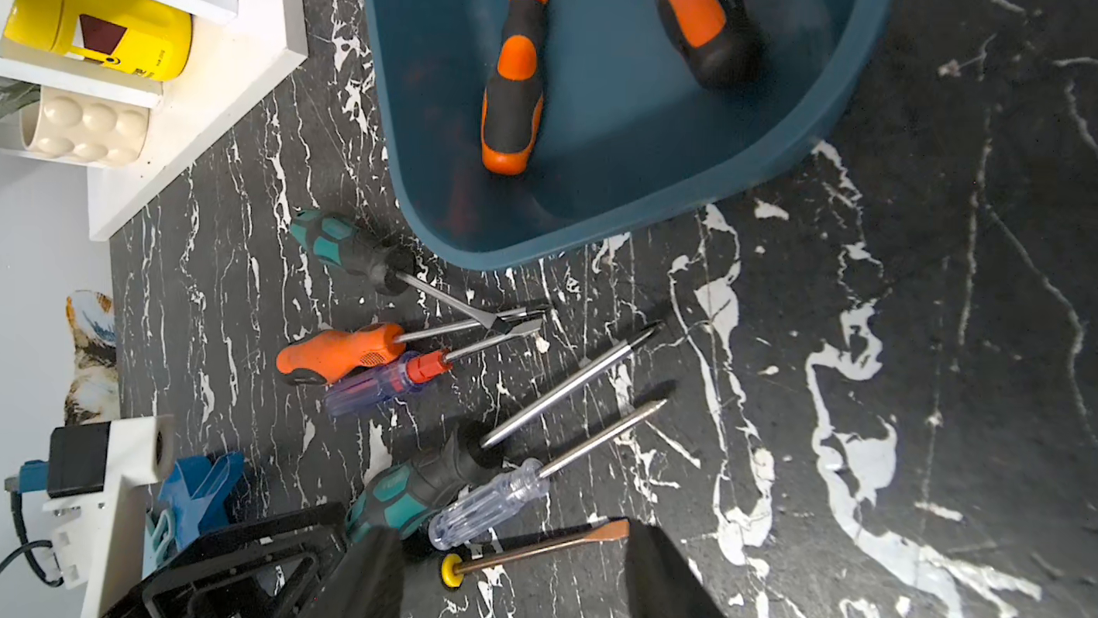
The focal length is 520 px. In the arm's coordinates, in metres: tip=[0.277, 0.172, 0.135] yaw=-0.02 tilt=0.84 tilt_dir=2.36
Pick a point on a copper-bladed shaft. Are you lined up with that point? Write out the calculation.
Copper-bladed shaft: at (600, 535)
Where the gripper would land if lowered straight down: (725, 428)
Error right in the picture ~ -0.051 m
Error up in the picture ~ -0.049 m
Picture right, in the arm's axes = (cos(yaw), sin(yaw)) = (cos(-0.02), sin(-0.02)) = (1.000, -0.020)
Picture up, in the arm's axes = (-sin(yaw), cos(yaw)) = (0.020, 1.000)
Move = error right * picture right + error up * picture up = -0.051 * (1.000, -0.020) + (-0.049) * (0.020, 1.000) = (-0.052, -0.048) m
Target = tip + move = (0.277, 0.172) + (-0.052, -0.048) = (0.225, 0.124) m
Length of the move = sqrt((-0.052)**2 + (-0.048)**2) = 0.071 m
Lined up (within 0.02 m)? 0.071 >= 0.02, so no
